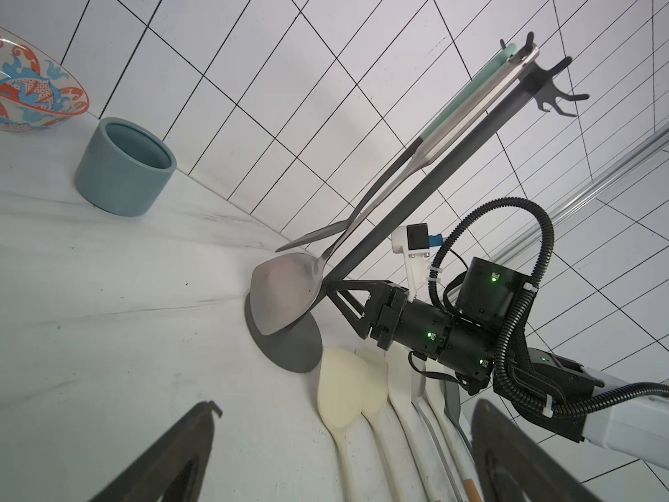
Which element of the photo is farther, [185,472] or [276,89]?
[276,89]

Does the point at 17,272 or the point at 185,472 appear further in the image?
the point at 17,272

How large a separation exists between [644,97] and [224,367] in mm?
993

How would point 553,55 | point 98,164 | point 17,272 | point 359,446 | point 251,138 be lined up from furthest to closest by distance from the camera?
point 553,55
point 251,138
point 359,446
point 98,164
point 17,272

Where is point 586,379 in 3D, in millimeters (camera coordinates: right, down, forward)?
(240, 114, 270)

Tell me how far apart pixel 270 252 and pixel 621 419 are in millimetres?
470

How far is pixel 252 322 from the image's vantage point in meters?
0.361

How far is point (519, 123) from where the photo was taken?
0.608 meters

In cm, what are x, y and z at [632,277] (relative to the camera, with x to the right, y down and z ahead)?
(67.3, 5.5, 64.2)

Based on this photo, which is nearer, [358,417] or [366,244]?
[366,244]

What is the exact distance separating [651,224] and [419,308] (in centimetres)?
72.5

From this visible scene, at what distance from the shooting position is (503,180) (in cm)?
69.0

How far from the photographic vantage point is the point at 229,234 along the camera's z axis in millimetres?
447

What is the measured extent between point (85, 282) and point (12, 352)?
6.9 cm

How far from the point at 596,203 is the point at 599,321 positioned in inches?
12.03

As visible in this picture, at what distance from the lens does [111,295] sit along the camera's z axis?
25.1cm

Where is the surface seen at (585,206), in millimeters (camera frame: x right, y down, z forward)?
(680, -115, 771)

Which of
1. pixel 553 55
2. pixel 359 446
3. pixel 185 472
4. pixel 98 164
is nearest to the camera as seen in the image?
pixel 185 472

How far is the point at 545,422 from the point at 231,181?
1.787 feet

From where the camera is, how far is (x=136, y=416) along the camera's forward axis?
0.691 ft

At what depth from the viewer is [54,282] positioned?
224 millimetres

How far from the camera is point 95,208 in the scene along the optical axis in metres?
0.293

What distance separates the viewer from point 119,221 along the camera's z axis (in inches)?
12.04
